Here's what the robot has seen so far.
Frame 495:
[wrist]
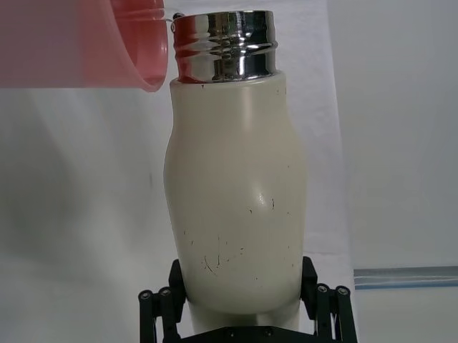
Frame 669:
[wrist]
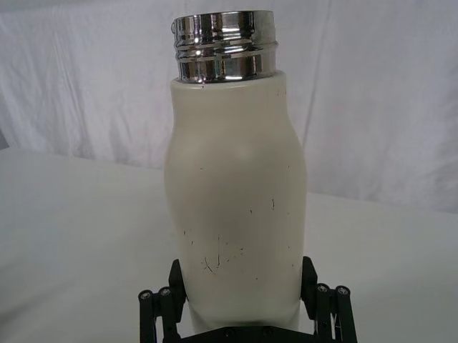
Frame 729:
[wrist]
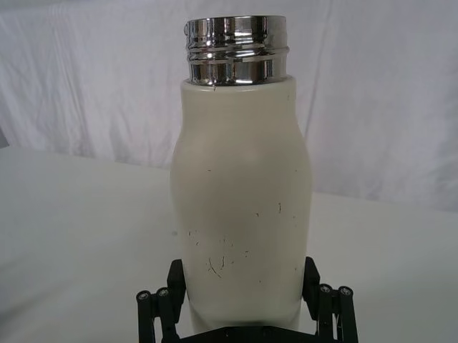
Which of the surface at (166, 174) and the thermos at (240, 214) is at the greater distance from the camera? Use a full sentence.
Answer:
Of the two, the surface at (166, 174) and the thermos at (240, 214), the farther is the surface at (166, 174).
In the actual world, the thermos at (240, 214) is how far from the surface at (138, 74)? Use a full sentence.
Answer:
The distance from the thermos at (240, 214) to the surface at (138, 74) is 20.4 inches.
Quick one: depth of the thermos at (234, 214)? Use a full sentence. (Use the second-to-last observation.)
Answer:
In camera coordinates, the thermos at (234, 214) has a depth of 4.6 inches.
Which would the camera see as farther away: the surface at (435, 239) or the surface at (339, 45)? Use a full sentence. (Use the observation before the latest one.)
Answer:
Between the surface at (435, 239) and the surface at (339, 45), the greater distance from the camera belongs to the surface at (339, 45).
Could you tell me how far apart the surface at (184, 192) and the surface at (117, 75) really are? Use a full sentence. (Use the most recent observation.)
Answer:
The 3D distance between the surface at (184, 192) and the surface at (117, 75) comes to 21.3 inches.
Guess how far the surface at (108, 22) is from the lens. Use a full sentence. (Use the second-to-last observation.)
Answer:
From the lens, the surface at (108, 22) is about 20.9 inches away.
